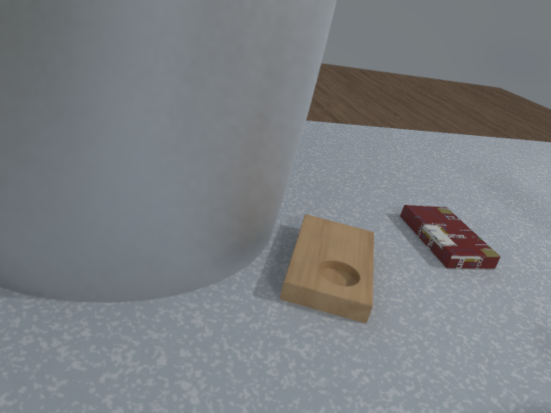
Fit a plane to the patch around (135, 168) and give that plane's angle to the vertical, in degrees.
About 2°.

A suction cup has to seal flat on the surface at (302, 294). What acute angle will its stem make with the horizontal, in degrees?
About 0°.

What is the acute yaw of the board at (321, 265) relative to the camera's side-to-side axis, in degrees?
About 79°.

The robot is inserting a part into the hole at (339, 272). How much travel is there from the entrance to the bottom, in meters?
About 0.005 m.

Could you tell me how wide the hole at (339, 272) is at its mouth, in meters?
About 0.023 m.

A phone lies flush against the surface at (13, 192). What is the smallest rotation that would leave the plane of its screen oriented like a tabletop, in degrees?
About 87°.

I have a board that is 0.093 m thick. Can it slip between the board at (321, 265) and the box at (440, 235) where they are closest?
No.

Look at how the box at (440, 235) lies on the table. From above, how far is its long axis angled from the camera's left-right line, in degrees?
About 76°.

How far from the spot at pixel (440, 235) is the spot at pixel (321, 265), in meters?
About 0.106 m.

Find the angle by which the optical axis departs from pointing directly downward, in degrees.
About 63°.

